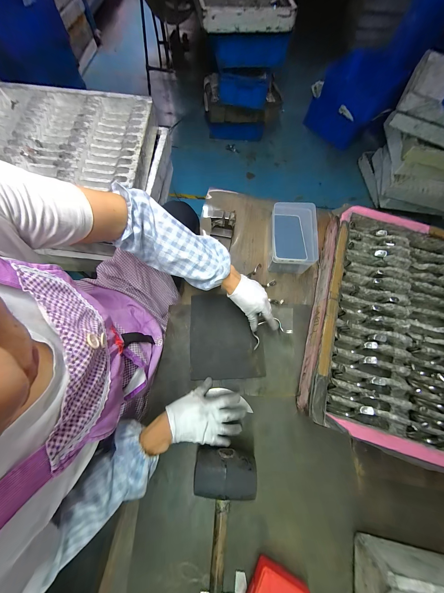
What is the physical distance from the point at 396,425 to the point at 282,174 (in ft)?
7.083

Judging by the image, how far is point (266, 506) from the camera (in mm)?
404

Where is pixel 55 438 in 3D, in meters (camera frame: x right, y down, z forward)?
(-0.160, 0.137, 0.188)

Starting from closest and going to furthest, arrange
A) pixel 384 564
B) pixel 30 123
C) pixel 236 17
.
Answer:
pixel 384 564
pixel 30 123
pixel 236 17

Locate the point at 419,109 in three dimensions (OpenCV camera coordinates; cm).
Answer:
(120.8, -114.6, 119.5)

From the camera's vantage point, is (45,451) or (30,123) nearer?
(45,451)

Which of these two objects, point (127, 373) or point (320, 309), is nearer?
point (127, 373)

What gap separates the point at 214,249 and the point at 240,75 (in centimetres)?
180.9

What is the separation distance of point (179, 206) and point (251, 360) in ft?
1.467

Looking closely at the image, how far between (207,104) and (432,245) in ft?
6.542

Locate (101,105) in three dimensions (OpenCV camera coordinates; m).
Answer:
(-0.424, -0.673, 0.687)

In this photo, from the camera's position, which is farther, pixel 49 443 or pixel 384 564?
pixel 384 564

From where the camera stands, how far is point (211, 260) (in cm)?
39.7

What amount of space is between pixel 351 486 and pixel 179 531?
0.362 metres

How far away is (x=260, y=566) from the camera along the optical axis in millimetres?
360

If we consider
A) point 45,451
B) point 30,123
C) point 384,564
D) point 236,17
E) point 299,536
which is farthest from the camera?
point 236,17

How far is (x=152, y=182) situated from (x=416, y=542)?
44.90 inches

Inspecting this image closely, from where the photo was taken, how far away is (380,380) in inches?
16.27

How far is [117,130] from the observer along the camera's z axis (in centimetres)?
67.0

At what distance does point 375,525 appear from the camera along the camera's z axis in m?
0.403

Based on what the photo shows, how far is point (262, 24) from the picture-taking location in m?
1.177

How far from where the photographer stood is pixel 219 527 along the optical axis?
354mm

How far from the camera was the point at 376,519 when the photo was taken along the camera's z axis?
1.337 ft
